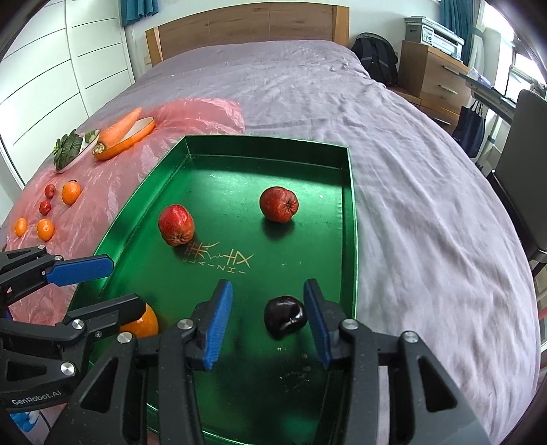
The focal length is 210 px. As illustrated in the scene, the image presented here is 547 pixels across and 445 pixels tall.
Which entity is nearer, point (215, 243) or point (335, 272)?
point (335, 272)

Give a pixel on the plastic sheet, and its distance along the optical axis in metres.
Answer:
[102, 191], 0.240 metres

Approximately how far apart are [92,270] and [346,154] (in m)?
0.275

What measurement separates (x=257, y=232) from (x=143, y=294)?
0.119m

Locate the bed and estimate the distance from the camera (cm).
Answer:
(410, 170), 23.1 cm

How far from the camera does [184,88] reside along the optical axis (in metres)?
0.581

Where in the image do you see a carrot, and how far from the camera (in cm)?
[119,131], 36.4 cm

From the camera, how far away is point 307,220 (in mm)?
198

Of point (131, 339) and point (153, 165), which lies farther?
point (153, 165)

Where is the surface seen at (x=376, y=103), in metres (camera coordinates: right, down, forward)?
(0.275, -0.317, 0.408)

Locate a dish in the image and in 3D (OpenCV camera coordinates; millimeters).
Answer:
[136, 134], at (-270, -198, 342)

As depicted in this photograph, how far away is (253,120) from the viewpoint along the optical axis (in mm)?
348

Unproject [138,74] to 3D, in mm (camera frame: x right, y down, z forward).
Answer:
(-1186, -1428, 1266)

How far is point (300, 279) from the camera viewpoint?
16.2cm

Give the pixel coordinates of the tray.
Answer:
[349, 212]

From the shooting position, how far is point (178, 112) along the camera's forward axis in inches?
14.02

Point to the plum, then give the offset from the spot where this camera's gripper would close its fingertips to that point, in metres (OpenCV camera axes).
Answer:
(284,317), offset (0.010, 0.019, -0.004)

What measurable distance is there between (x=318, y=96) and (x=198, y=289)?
51.0cm

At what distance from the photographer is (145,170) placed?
0.248 m

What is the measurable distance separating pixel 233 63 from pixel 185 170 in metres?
0.915

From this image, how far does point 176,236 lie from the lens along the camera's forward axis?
16.9 cm

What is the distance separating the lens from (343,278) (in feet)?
0.517

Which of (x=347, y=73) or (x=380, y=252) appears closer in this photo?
(x=380, y=252)
